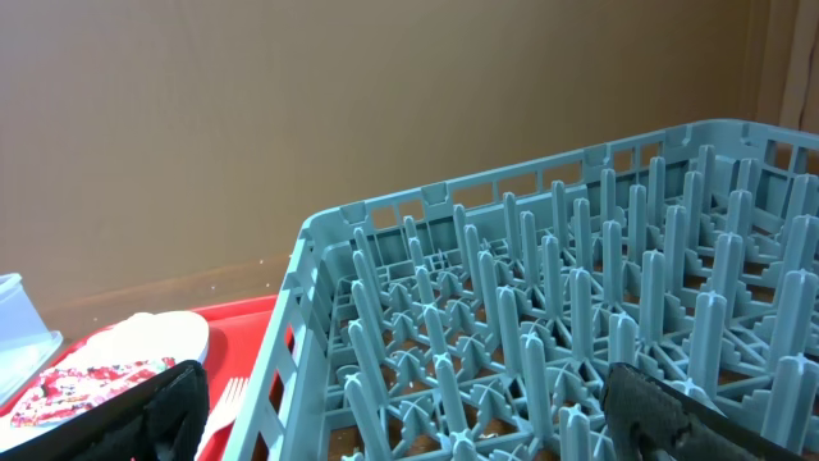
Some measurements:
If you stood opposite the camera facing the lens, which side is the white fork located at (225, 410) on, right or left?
right
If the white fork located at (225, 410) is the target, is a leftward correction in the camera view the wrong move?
no
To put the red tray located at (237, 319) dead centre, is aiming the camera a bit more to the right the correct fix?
no
